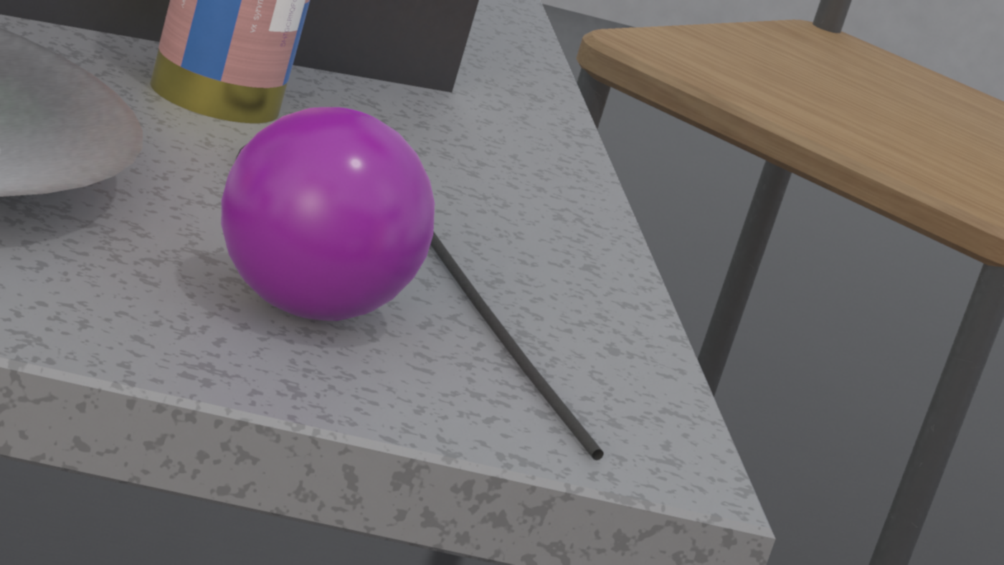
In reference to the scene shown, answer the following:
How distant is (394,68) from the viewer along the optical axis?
1.03m

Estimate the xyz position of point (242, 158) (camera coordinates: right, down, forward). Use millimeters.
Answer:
(-79, -38, 729)

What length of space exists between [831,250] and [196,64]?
238.5cm

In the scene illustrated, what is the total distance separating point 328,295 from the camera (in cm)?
72.2

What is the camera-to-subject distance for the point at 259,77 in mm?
913

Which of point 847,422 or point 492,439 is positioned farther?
point 847,422

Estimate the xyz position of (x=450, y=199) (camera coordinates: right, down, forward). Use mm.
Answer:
(-20, -31, 903)

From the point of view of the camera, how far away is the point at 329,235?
71.1 cm

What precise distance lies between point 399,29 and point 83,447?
39.5 centimetres

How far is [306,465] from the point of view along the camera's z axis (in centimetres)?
67.6

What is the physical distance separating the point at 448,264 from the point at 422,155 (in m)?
0.13

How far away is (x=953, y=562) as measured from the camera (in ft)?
7.68

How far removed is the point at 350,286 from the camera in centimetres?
72.0

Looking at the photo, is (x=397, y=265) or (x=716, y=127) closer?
(x=397, y=265)

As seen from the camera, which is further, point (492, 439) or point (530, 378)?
point (530, 378)

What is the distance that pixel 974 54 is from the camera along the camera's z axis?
426.3 centimetres

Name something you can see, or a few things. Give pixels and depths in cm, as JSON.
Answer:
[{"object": "ball", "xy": [328, 214], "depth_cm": 71.0}]

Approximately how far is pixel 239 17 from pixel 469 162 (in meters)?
0.12
